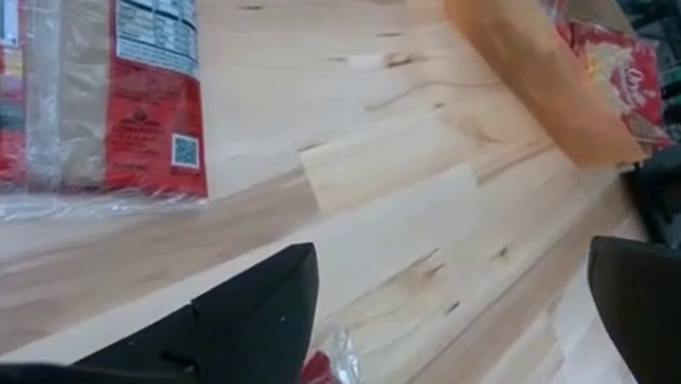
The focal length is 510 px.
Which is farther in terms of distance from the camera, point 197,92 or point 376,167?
point 376,167

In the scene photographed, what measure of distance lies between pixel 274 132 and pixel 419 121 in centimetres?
12.1

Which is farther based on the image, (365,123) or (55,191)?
(365,123)

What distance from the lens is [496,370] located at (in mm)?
330

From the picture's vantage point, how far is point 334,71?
30.2 centimetres

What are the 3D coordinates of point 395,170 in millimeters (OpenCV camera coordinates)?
(35, -13, 315)

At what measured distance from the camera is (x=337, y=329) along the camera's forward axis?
0.256m

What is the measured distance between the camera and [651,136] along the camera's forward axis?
460 mm

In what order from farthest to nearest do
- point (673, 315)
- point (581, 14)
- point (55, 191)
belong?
point (581, 14), point (55, 191), point (673, 315)

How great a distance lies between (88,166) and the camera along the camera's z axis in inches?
7.51

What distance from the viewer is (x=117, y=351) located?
6.9 centimetres

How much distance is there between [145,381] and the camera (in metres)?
0.054

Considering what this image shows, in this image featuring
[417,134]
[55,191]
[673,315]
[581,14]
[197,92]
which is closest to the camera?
[673,315]

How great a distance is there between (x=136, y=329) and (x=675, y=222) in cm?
61.8

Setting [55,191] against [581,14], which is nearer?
[55,191]

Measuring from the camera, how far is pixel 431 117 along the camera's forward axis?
355mm

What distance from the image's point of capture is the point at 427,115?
35.1 cm

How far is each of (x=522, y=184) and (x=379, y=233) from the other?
0.602ft

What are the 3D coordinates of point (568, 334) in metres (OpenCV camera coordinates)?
(0.188, 0.118, 0.402)

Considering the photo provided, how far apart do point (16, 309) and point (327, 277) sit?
0.420 ft

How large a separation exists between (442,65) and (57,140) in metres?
0.274

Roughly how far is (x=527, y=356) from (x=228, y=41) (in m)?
0.288

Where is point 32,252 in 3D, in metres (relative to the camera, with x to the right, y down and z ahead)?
(-0.103, 0.020, 0.186)
